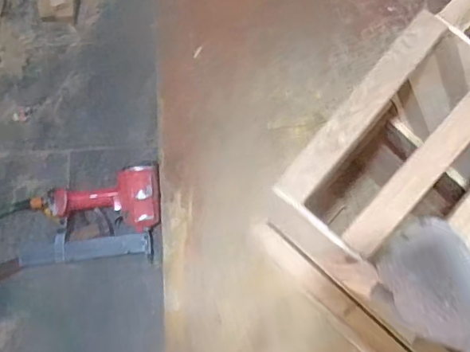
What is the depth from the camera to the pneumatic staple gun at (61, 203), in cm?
113.1
